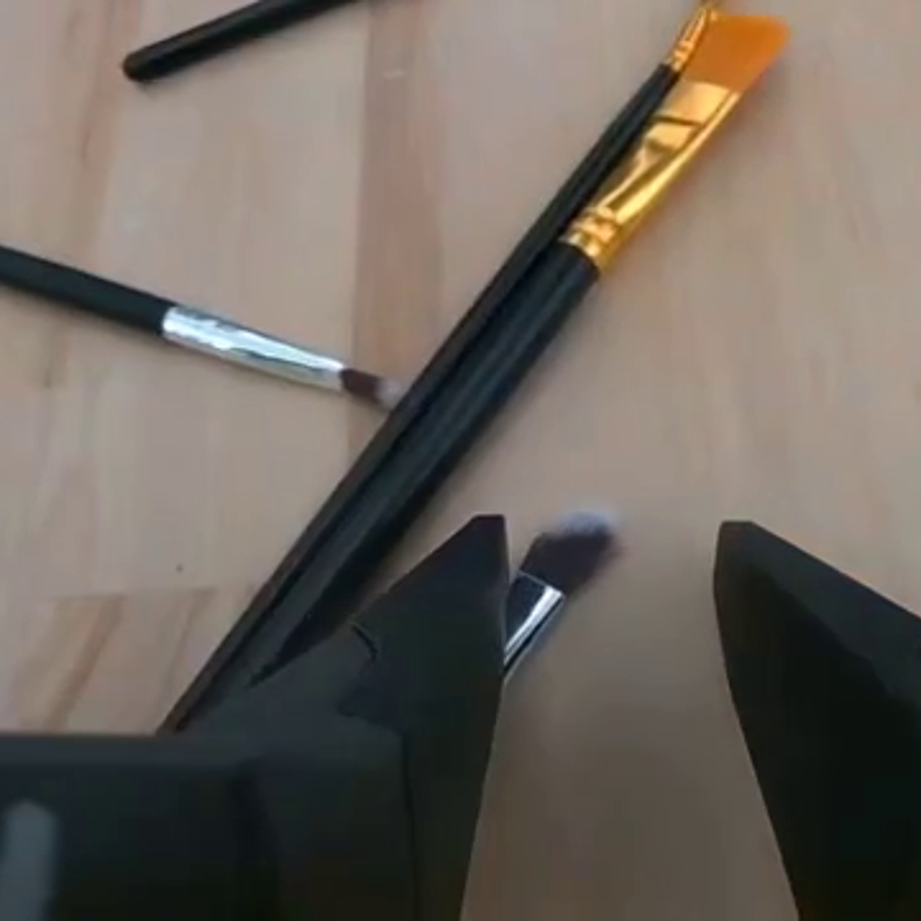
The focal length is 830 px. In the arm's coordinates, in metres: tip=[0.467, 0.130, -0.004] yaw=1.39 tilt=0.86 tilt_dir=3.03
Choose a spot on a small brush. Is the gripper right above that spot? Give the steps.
Small brush: at (533, 610)
Spot straight below the gripper: (625, 607)
Gap right in the picture ≈ -0.012 m
Gap up in the picture ≈ 0.000 m
Picture right, in the arm's axes = (cos(yaw), sin(yaw)) = (cos(1.39), sin(1.39)) = (0.180, 0.984)
Picture up, in the arm's axes = (-sin(yaw), cos(yaw)) = (-0.984, 0.180)
Move = gap right × picture right + gap up × picture up = -0.012 × (0.180, 0.984) + 0.000 × (-0.984, 0.180) = (-0.002, -0.012) m
New position = tip + move = (0.467, 0.130) + (-0.002, -0.012) = (0.465, 0.118) m
Length of the move = √((-0.002)² + (-0.012)²) = 0.012 m
Lined up (within 0.02 m)? 0.012 < 0.02, so yes
